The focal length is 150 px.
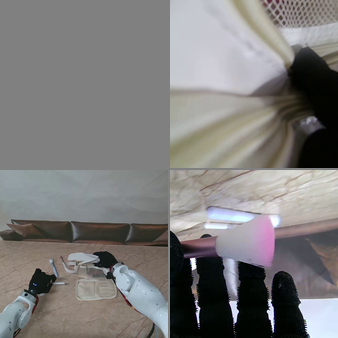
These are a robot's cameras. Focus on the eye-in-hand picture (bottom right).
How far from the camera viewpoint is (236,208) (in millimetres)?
199

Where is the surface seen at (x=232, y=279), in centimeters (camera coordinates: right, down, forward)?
(-7.3, 8.7, 48.5)

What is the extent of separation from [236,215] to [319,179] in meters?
0.10

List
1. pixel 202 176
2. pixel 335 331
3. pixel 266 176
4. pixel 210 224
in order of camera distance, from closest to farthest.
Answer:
1. pixel 202 176
2. pixel 266 176
3. pixel 210 224
4. pixel 335 331

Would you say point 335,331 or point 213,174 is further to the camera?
point 335,331

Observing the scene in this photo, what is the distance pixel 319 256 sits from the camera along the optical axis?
0.46 metres

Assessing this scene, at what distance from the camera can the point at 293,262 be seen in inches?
18.37

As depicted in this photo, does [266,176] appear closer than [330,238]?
Yes

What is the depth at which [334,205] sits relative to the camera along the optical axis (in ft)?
0.93

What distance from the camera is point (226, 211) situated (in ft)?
0.61

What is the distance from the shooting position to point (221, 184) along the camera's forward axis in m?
0.12

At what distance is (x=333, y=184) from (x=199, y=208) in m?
0.15

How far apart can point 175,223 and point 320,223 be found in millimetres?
401

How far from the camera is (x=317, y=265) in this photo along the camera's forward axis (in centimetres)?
45.6

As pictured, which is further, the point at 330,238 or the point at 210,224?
the point at 330,238

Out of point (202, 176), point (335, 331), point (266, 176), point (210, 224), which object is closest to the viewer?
point (202, 176)

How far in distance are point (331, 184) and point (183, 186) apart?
6.03 inches

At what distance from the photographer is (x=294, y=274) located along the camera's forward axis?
462 millimetres

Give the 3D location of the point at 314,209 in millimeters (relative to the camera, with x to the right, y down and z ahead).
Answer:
(105, -80, 295)

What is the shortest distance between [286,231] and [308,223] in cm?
6.3

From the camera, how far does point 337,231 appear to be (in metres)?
0.46

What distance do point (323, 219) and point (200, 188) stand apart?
1.358 ft

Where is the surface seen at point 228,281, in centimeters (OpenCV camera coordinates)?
(-8.6, 9.4, 48.5)
